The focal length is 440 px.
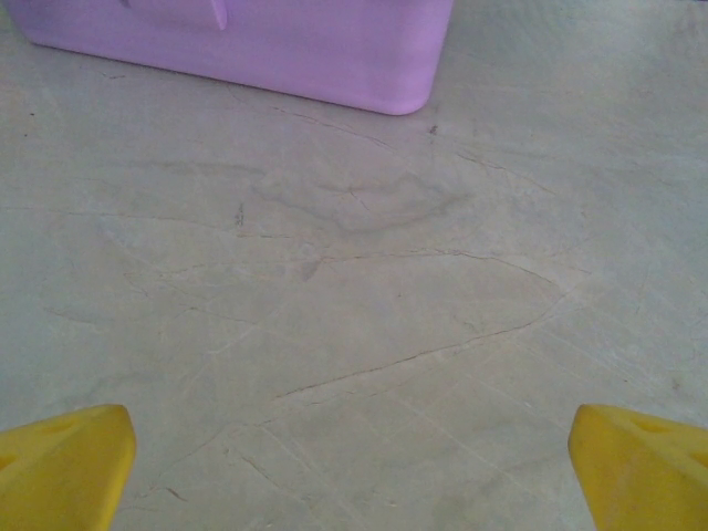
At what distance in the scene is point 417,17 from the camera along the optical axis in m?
0.189

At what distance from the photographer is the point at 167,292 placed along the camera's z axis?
165 millimetres

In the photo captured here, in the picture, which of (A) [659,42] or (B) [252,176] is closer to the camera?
(B) [252,176]

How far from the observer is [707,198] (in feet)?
0.688

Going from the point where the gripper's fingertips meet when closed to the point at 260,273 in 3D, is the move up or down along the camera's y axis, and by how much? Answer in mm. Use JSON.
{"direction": "up", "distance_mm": 32}

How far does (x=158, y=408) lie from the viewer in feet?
0.457

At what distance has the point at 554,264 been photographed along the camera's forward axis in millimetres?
181

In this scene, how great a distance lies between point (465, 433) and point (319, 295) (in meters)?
0.070

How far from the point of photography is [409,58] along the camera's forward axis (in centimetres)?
20.5

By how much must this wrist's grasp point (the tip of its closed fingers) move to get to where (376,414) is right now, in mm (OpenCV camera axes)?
(9, 13, 49)

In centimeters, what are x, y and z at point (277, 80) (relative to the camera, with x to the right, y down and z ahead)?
(-3.8, -10.1, 23.3)

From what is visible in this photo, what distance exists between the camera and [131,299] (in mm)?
162

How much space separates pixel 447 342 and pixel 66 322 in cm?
13.8

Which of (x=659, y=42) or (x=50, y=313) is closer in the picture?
(x=50, y=313)

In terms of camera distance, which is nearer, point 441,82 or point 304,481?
point 304,481

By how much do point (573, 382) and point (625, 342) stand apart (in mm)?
30

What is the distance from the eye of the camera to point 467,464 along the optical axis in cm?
13.3

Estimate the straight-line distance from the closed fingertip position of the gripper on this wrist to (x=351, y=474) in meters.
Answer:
0.046

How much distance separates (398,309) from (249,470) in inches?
2.97

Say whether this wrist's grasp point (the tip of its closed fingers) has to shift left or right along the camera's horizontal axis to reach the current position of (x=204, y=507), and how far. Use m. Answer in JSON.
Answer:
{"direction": "left", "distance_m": 0.042}

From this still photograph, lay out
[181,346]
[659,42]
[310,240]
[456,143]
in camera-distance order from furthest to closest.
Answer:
[659,42] > [456,143] > [310,240] > [181,346]

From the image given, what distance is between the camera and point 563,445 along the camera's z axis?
138mm

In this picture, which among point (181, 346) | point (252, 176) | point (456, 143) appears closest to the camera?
point (181, 346)

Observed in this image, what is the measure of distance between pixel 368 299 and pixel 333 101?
0.410 ft

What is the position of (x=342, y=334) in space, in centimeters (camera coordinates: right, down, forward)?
(-0.2, 2.5, 15.8)

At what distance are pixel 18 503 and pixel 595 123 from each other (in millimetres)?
284

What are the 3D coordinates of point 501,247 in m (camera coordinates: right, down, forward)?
(0.066, -0.008, 0.185)
